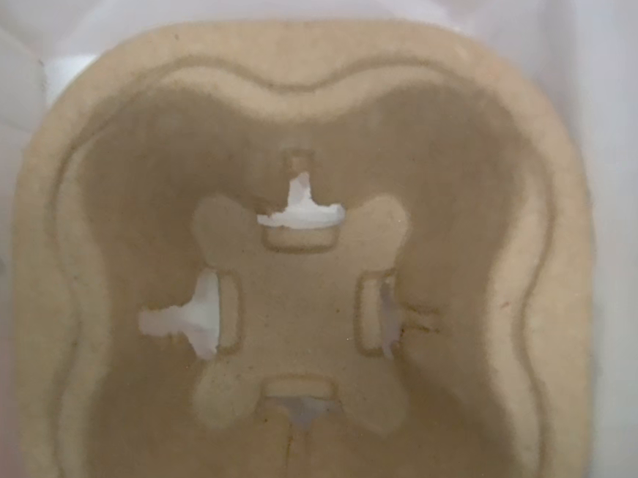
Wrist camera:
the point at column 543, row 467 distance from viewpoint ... 0.083 m
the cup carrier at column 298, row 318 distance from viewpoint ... 0.124 m
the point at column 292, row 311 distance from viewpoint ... 0.124 m
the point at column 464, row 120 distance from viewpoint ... 0.091 m
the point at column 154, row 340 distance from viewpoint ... 0.105 m
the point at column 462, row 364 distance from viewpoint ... 0.094 m
